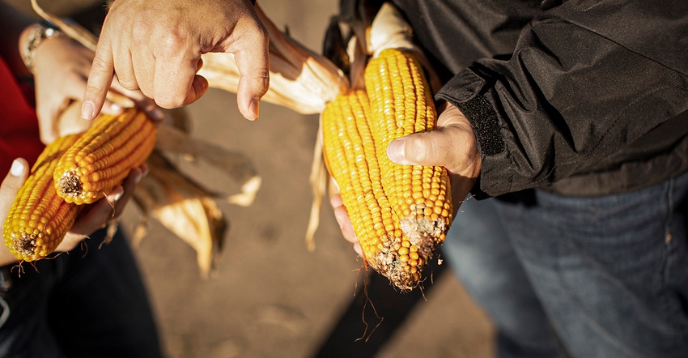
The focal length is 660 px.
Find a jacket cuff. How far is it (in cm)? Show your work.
Pixel: (476, 116)
Endpoints: (463, 70), (489, 195)
Size in pixels = √((489 − 463)² + (195 − 70)²) = 128 px
Physical size ≈ 10.0 cm
Distance = focal length × physical size / size in pixels = 660 × 10.0 / 128 = 51.6 cm
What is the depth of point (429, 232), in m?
0.492
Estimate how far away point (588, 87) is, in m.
0.503
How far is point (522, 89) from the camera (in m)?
0.515
